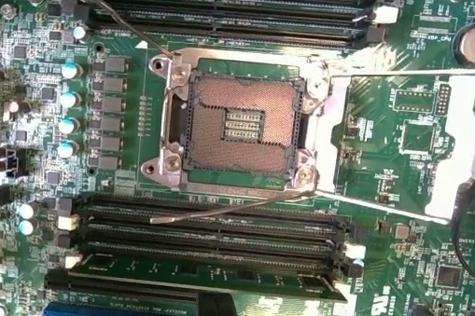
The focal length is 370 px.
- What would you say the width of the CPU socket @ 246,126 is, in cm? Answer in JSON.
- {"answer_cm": 8.6}
